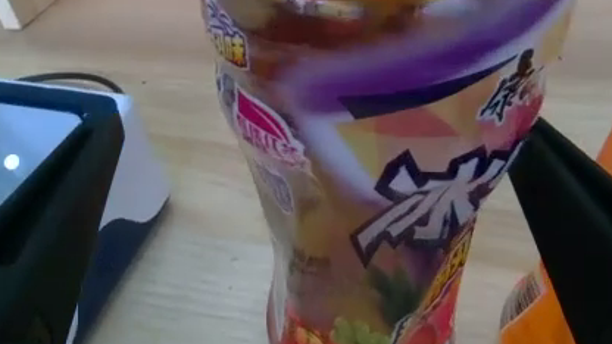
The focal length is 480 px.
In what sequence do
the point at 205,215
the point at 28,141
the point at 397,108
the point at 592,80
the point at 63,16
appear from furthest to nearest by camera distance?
1. the point at 63,16
2. the point at 592,80
3. the point at 205,215
4. the point at 28,141
5. the point at 397,108

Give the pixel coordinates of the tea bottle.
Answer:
[381, 172]

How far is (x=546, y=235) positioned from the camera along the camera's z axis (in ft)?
0.34

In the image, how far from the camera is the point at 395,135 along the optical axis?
0.235 feet

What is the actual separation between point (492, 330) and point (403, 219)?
129 millimetres

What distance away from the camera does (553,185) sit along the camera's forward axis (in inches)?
3.88

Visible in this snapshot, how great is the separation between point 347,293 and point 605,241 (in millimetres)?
51

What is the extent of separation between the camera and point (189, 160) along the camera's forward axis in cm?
26.5

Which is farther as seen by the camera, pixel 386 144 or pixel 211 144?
pixel 211 144

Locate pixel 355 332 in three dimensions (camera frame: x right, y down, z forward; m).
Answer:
(0.012, 0.040, 0.123)

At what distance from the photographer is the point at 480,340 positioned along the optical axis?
19.0 cm

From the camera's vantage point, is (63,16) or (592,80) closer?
(592,80)

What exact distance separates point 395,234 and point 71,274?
0.196 ft

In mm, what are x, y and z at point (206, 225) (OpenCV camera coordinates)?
(-48, 26, 233)

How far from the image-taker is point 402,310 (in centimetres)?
11.4

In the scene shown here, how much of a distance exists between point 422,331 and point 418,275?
2.9cm

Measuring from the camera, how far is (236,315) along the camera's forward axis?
200 mm

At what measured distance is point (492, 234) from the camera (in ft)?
0.74
